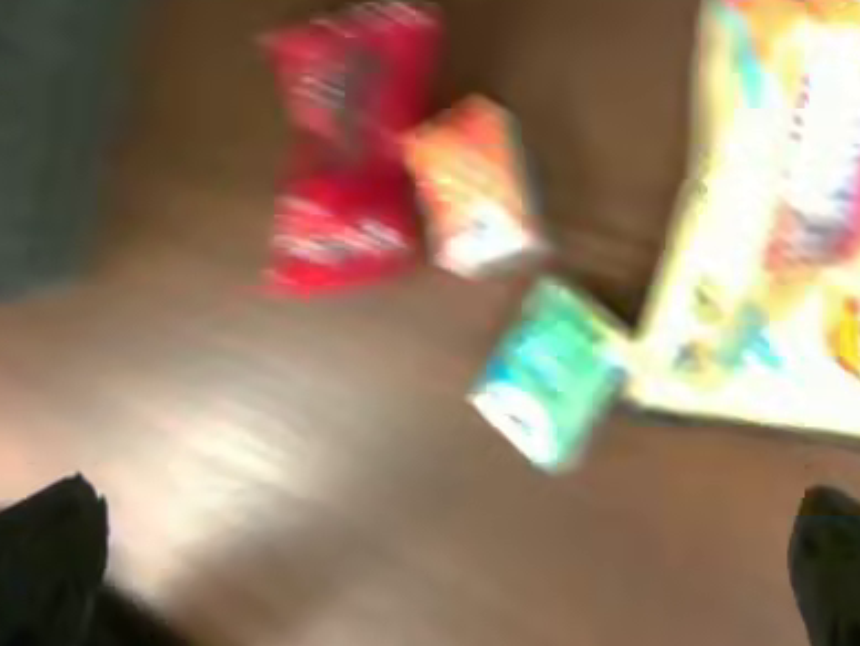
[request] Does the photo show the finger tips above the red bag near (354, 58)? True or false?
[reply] false
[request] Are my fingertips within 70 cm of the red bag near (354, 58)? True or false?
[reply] true
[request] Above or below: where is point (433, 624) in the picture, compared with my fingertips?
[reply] below
